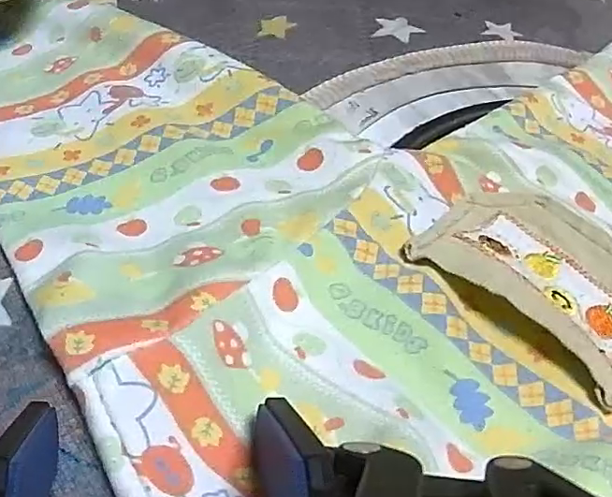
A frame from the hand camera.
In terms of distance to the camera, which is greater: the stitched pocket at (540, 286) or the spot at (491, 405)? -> the stitched pocket at (540, 286)
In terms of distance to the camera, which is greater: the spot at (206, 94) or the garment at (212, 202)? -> the spot at (206, 94)
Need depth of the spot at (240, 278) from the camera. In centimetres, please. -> 19.5 cm
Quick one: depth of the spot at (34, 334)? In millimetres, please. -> 182 mm
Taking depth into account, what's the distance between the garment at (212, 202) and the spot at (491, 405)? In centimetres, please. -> 10.7 cm
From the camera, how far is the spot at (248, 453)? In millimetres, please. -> 159 mm
